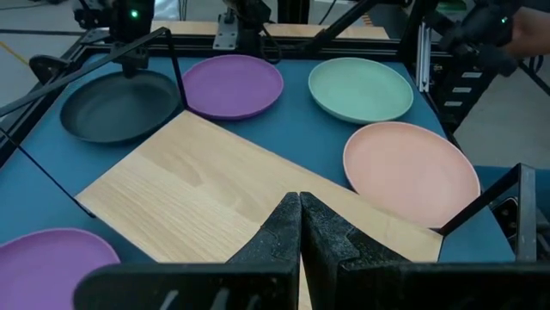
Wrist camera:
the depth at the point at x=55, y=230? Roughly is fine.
About 13in.
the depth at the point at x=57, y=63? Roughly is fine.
About 22in.
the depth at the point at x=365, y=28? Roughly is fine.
About 29in.
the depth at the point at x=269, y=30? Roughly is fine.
About 28in.
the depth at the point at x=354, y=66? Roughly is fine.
About 23in.
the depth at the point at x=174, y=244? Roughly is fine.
About 12in.
